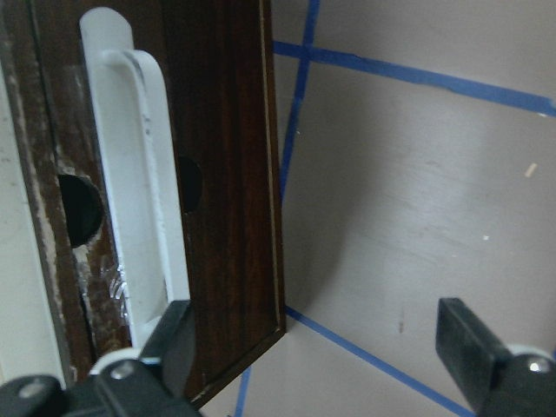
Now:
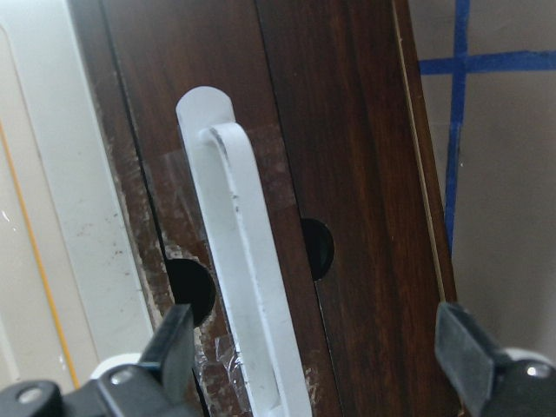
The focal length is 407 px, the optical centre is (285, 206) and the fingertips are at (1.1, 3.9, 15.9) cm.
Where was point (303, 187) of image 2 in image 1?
[184, 127]
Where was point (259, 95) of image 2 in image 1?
[153, 31]
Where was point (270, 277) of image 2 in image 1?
[170, 199]
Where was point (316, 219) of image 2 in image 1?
[191, 158]
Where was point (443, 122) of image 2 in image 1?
[288, 96]
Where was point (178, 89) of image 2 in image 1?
[82, 2]
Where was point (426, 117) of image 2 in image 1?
[275, 89]
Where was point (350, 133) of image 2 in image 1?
[222, 87]
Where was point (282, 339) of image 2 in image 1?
[176, 252]
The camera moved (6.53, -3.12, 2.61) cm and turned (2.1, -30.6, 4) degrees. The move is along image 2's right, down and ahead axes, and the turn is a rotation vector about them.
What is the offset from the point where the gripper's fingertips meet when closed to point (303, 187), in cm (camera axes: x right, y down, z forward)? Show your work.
Match in image 1: (184, 127)
Lens distortion: small
Without the rotation = (184, 127) rotated by (-2.1, 30.6, -4) degrees = (402, 141)
Parallax in x = 402 − 303 = 99 px
Pixels from centre = 402 − 285 = 117 px
Depth = (focal length × move right − pixels from centre × move ahead) / parallax = (407 × 6.53 − 117 × 2.61) / 99 = (2657.71 − 305.37) / 99 = 2352.34 / 99 = 23.8 cm
Right of the camera = (x − centre x) × depth / focal length = (303 − 285) × 23.8 / 407 = 1.1 cm
Down from the camera = (y − centre y) × depth / focal length = (187 − 206) × 23.8 / 407 = -1.1 cm
From the fingertips = (right, down, depth) − fingertips = (1.1, -1.1, 23.8) − (1.1, 3.9, 15.9) = (0.0, -5.0, 7.9) cm
If I closed now, would that point be between the fingertips? no
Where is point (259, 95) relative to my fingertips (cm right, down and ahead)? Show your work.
Match in image 1: (153, 31)
Lens distortion: small
Without the rotation = (153, 31) rotated by (-2.1, 30.6, -4) degrees = (365, 56)
Parallax in x = 365 − 259 = 106 px
Pixels from centre = 365 − 285 = 80 px
Depth = (focal length × move right − pixels from centre × move ahead) / parallax = (407 × 6.53 − 80 × 2.61) / 106 = (2657.71 − 208.8) / 106 = 2448.91 / 106 = 23.1 cm
Right of the camera = (x − centre x) × depth / focal length = (259 − 285) × 23.1 / 407 = -1.5 cm
Down from the camera = (y − centre y) × depth / focal length = (95 − 206) × 23.1 / 407 = -6.3 cm
From the fingertips = (right, down, depth) − fingertips = (-1.5, -6.3, 23.1) − (1.1, 3.9, 15.9) = (-2.6, -10.2, 7.2) cm
If I closed now, would that point be between the fingertips? no
